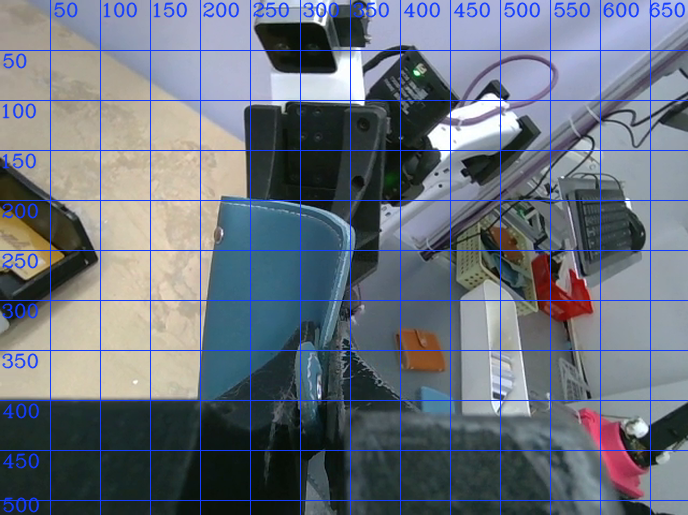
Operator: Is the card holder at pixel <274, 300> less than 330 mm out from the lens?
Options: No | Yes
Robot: Yes
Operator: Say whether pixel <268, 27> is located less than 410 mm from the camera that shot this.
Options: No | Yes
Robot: Yes
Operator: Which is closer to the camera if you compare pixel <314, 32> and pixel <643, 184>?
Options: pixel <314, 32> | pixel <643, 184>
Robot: pixel <314, 32>
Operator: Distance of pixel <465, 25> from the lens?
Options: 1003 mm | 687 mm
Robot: 687 mm
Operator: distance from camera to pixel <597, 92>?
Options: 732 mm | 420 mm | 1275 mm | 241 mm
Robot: 732 mm
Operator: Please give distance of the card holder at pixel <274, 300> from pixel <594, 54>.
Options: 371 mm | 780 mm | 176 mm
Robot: 780 mm
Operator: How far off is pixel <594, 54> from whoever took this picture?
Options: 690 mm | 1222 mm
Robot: 690 mm
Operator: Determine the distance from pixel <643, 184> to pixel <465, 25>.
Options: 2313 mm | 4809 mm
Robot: 2313 mm
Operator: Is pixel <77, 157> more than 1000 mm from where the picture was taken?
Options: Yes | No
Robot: No
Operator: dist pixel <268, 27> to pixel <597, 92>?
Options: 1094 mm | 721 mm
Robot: 721 mm
